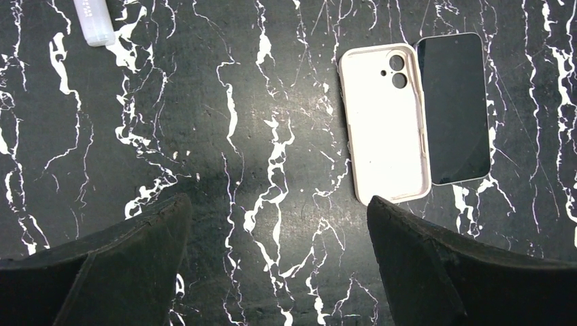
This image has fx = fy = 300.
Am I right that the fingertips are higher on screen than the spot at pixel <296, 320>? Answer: Yes.
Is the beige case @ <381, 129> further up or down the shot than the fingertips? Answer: Up.
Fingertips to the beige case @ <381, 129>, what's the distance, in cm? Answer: 17.7 cm.
